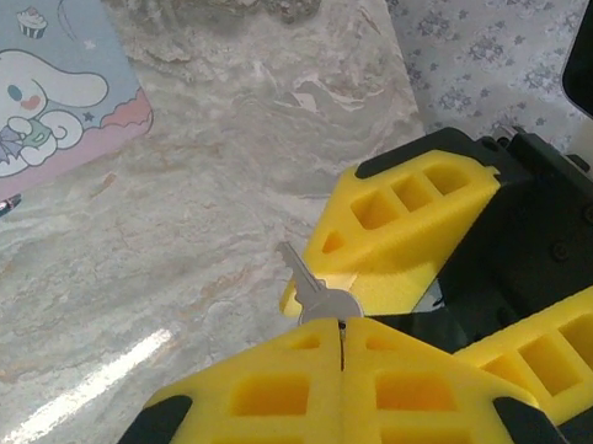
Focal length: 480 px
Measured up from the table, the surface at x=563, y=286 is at 11.8 inches.
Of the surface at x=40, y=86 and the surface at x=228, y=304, the surface at x=40, y=86 is higher.
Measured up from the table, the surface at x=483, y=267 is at 10.8 inches.
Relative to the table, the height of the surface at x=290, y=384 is 11.5 inches.
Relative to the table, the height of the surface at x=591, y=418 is 12.5 inches.
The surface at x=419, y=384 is 12.0 inches above the table.
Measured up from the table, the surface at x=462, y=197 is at 11.3 inches.
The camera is 13.6 inches above the table.
